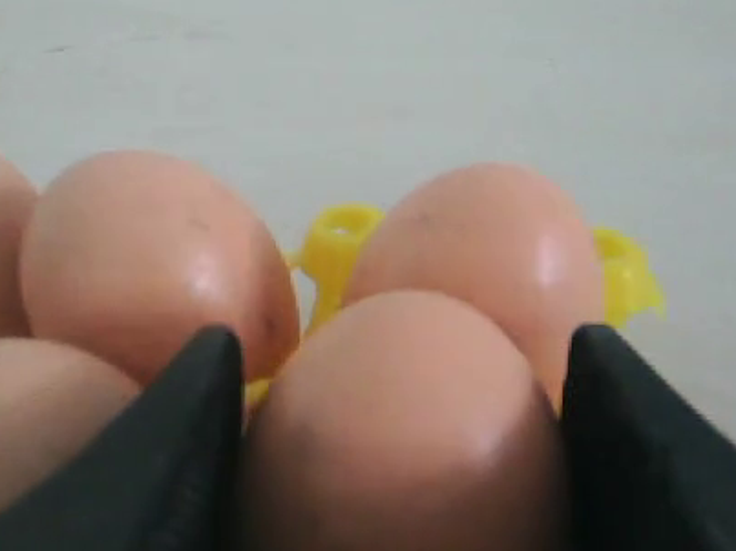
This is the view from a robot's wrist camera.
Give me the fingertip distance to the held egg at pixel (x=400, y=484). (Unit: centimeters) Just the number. 2.8
